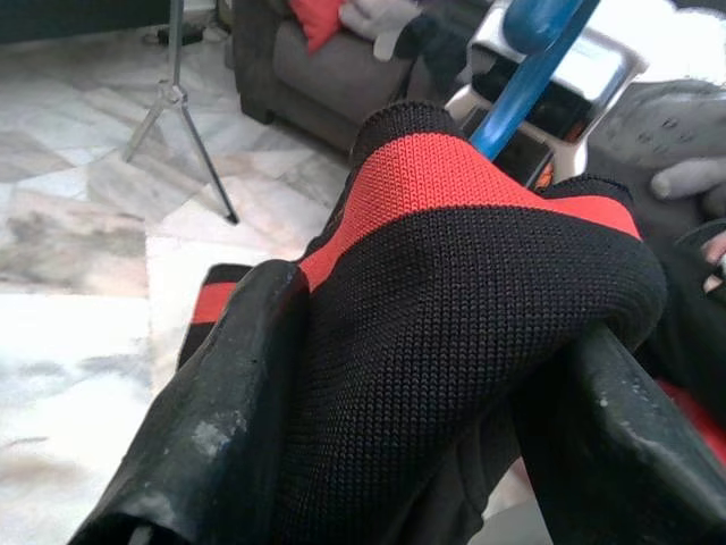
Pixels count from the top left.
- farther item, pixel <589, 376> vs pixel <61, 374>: pixel <61, 374>
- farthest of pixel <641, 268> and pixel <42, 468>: pixel <42, 468>
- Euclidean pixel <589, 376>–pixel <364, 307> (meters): 0.034
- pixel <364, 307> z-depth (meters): 0.073
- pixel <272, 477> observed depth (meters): 0.066
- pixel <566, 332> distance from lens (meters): 0.060
